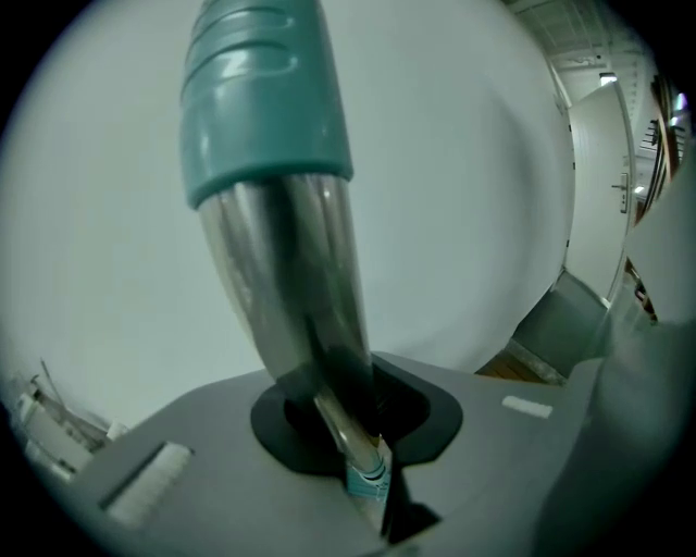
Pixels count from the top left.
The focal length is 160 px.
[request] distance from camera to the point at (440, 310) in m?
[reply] Approximately 0.301 m
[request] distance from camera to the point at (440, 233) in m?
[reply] Approximately 0.233 m
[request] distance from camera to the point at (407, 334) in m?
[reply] Approximately 0.292 m
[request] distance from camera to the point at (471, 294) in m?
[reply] Approximately 0.322 m
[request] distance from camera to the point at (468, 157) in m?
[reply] Approximately 0.199 m
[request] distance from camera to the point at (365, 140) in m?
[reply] Approximately 0.155 m
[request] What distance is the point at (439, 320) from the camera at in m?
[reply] Approximately 0.312 m
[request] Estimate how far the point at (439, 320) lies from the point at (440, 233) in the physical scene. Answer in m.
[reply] Approximately 0.185 m
